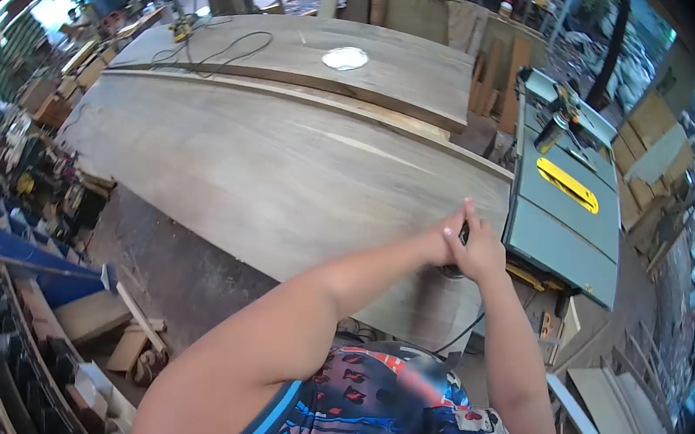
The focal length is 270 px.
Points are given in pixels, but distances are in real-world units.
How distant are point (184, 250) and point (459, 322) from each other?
1616mm

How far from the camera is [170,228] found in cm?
159.1

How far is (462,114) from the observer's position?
0.800 meters

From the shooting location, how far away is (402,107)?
2.674 ft

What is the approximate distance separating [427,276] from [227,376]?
53.4 cm

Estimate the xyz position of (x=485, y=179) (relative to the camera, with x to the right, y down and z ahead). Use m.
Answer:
(0.411, -0.112, 0.724)

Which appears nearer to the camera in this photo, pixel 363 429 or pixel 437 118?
pixel 363 429

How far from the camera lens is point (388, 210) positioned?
66.8 cm

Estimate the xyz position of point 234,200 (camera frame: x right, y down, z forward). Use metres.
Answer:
(-0.307, -0.048, 0.692)

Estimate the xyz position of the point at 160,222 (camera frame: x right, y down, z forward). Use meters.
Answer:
(-1.356, 0.031, 1.624)

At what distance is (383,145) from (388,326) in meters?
0.494

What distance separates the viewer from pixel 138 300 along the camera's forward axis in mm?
1353

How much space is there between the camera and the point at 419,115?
79.1 cm

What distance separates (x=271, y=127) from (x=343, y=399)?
770 millimetres

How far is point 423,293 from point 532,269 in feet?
1.891

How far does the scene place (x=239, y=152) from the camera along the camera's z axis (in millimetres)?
747

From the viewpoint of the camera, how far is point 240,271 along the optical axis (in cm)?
154.6

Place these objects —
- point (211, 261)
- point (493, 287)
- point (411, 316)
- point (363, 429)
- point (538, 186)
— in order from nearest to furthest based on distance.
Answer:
point (363, 429)
point (493, 287)
point (411, 316)
point (538, 186)
point (211, 261)

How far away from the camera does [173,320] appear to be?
4.306 feet

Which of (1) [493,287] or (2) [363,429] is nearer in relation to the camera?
(2) [363,429]

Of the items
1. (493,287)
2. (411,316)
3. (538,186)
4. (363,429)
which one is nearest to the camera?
(363,429)

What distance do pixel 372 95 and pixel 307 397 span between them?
0.864 m

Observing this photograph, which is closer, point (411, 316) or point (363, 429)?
point (363, 429)
